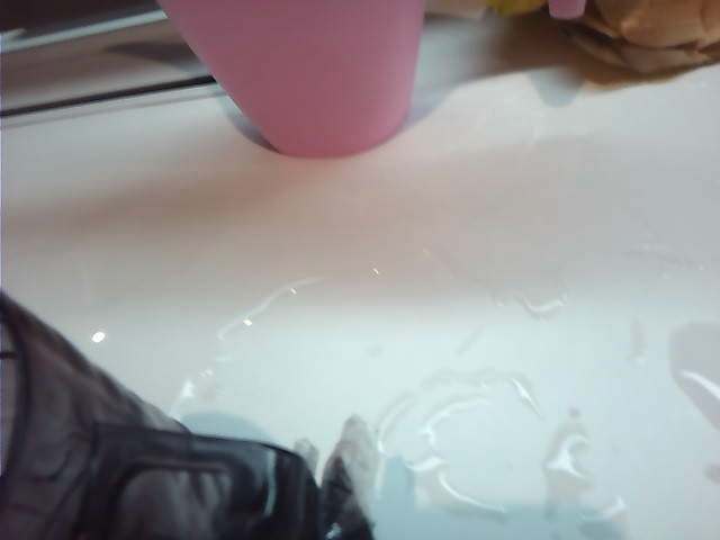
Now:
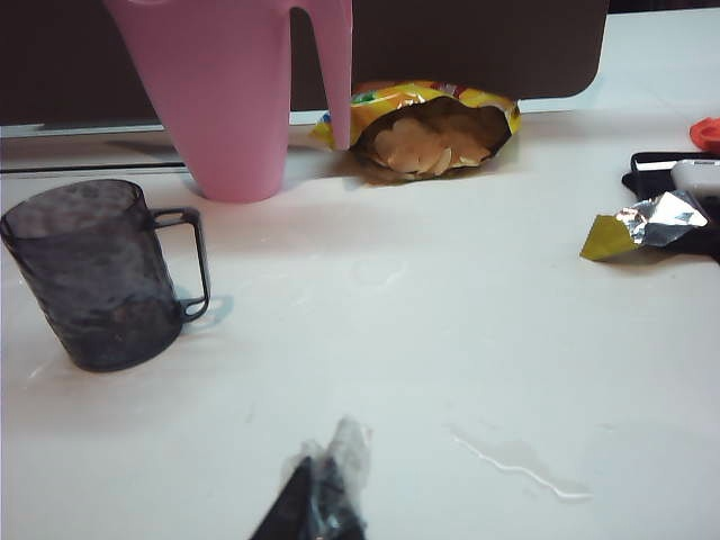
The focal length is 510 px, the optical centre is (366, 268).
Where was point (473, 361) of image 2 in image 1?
out of view
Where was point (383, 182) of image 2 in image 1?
[625, 77]
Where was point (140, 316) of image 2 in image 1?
out of view
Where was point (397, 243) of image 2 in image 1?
out of view
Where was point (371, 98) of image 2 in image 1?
out of view
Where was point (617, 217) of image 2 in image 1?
out of view
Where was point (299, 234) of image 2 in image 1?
[487, 235]
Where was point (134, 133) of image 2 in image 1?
[144, 26]
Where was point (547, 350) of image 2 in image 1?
out of view
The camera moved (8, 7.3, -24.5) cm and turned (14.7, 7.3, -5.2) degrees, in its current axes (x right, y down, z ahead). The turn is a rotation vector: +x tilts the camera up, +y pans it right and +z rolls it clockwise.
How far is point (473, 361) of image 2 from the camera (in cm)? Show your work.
In image 1: out of view, so can't triangulate
Estimated depth ≈ 30.4 cm
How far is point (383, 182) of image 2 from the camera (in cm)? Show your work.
In image 1: (625, 77)
Lens distortion: small
Without the rotation = (625, 77) rotated by (-14.7, -7.3, 5.2) degrees = (545, 240)
Parallax in x = 545 - 383 = 162 px
Pixels from centre = 545 - 366 = 179 px
Depth = (focal length * move right - pixels from centre * move ahead) / parallax = (510 * 8 - 179 * (-24.5)) / 162 = (4080 - (-4385.5)) / 162 = 8465.5 / 162 = 52.3 cm
